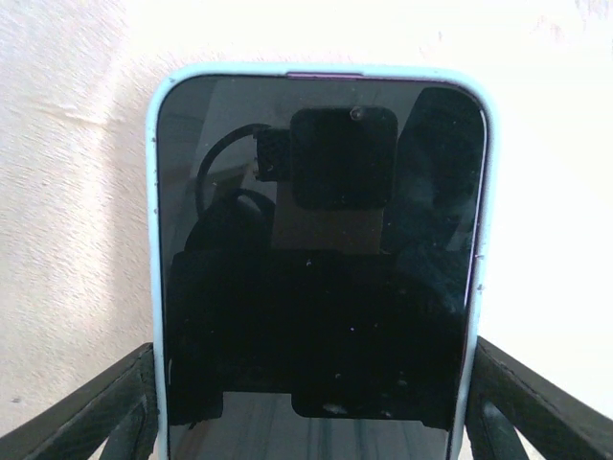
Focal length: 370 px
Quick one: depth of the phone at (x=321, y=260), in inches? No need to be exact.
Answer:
About 3 inches from the camera.
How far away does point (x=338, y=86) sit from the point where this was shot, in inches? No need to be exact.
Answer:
Looks like 3 inches.
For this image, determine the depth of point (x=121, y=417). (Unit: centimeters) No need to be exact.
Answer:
The depth is 7 centimeters.
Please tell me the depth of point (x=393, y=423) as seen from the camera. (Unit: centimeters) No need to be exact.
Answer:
I'd say 9 centimeters.
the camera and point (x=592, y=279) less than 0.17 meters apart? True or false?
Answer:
true
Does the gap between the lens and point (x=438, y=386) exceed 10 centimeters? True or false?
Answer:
false
